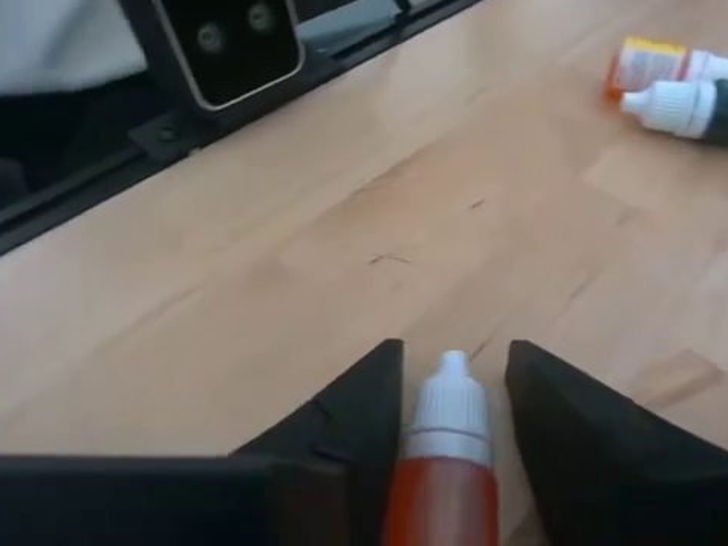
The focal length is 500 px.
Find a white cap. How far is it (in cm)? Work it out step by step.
Position in the image: (448, 433)
Endpoints: (416, 402), (487, 410)
Apparent size = sqrt((487 - 416)^2 + (410 - 402)^2) = 71 px
Actual size ≈ 1.3 cm
Distance = focal length * actual size / apparent size = 500 * 1.3 / 71 = 9.2 cm
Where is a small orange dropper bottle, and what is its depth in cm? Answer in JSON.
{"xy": [442, 513], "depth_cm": 7.9}
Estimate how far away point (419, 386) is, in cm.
9.7
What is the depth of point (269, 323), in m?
0.11
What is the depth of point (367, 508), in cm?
6.9
